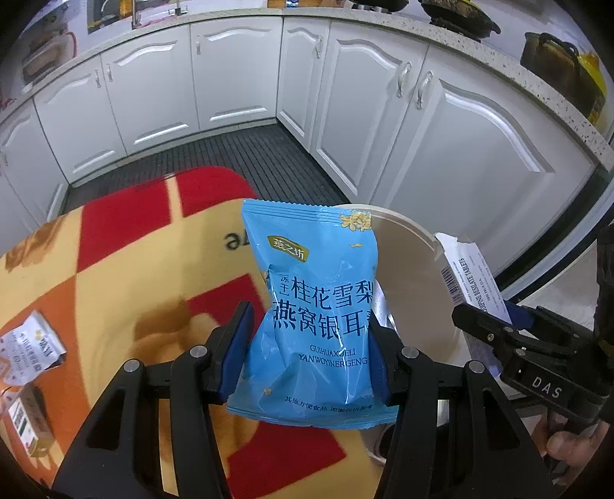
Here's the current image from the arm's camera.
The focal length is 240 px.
Tell me the distance from the camera to the blue snack packet at pixel (313, 307). I need it in centimeters.
9.8 cm
Looking at this photo, what's the depth of the point at (401, 265) in centimeters?
37.4 cm
Which would the camera see as farther away: the point at (291, 209) or the point at (403, 278)?
the point at (403, 278)
Say the depth of the point at (177, 140). I need it in centimeters.
108.1 cm
Is the point at (265, 109) nearer the camera than the point at (473, 221), or is it the reverse?
the point at (473, 221)
